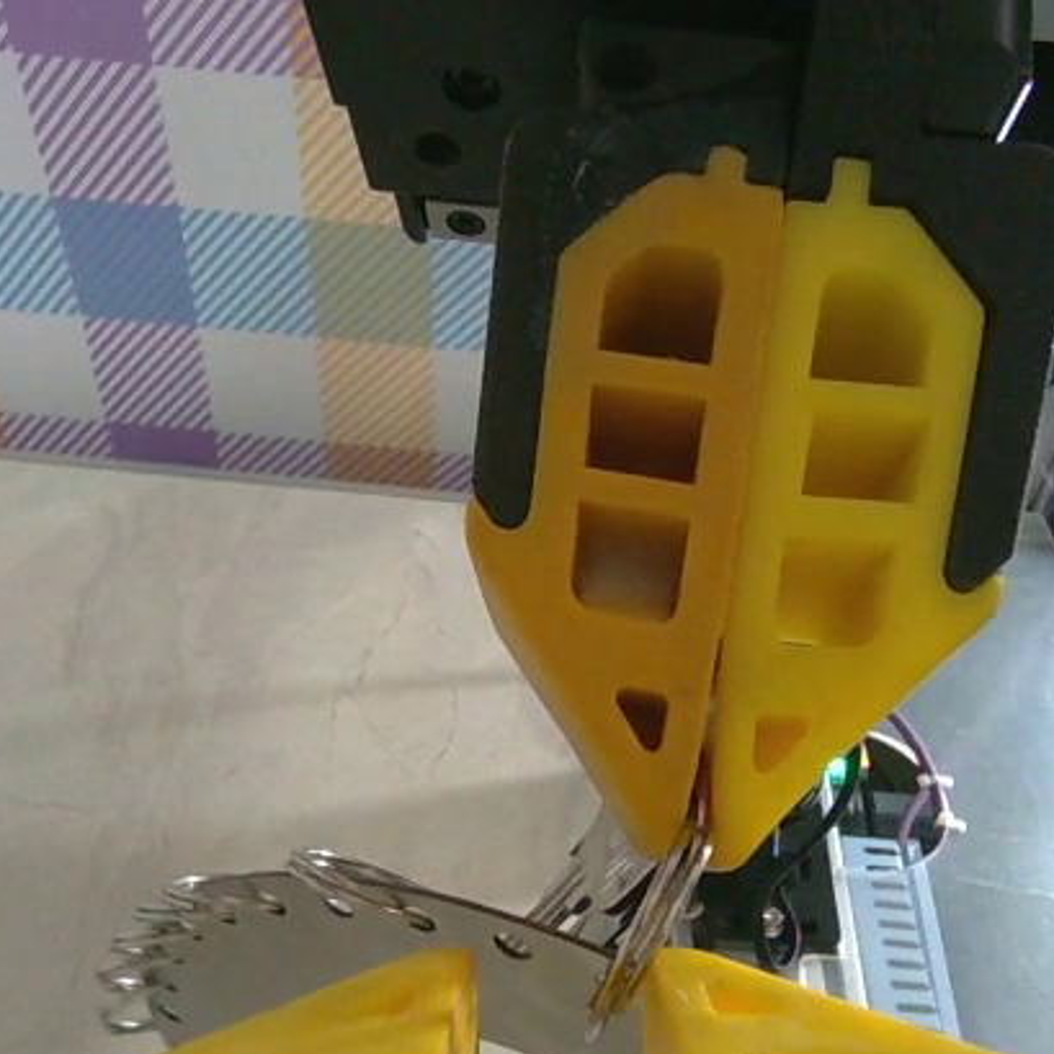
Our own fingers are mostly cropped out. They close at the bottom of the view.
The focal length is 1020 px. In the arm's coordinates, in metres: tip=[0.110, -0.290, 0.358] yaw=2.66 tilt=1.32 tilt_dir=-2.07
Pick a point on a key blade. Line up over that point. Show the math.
Key blade: pixel (387, 934)
Where the gripper would land: (553, 1045)
Error right in the picture ≈ -0.018 m
Error up in the picture ≈ 0.014 m
Picture right, in the arm's axes = (cos(yaw), sin(yaw)) = (cos(2.66), sin(2.66)) = (-0.886, 0.463)
Picture up, in the arm's axes = (-sin(yaw), cos(yaw)) = (-0.463, -0.886)
Move = error right * picture right + error up * picture up = -0.018 * (-0.886, 0.463) + 0.014 * (-0.463, -0.886) = (0.009, -0.021) m
Target = tip + move = (0.110, -0.290) + (0.009, -0.021) = (0.119, -0.311) m
Distance to move = sqrt(0.009^2 + (-0.021)^2) = 0.023 m
Lined up before the move (within 0.02 m)? 0.023 >= 0.02, so no
